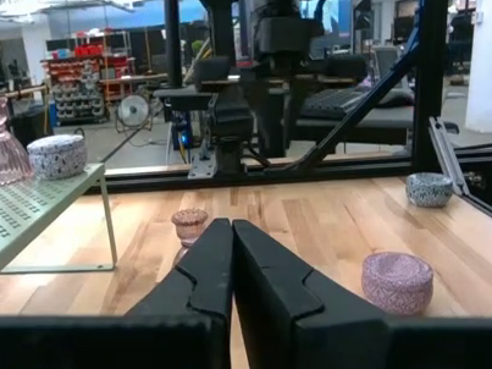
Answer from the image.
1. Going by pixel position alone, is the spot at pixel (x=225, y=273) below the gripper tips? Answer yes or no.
Yes.
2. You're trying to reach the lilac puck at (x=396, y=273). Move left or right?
right
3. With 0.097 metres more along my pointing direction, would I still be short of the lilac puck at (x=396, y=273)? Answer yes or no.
Yes.
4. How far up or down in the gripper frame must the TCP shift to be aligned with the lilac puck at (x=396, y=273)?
Down: 0.171 metres.
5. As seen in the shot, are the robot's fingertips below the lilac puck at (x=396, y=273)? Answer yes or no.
No.
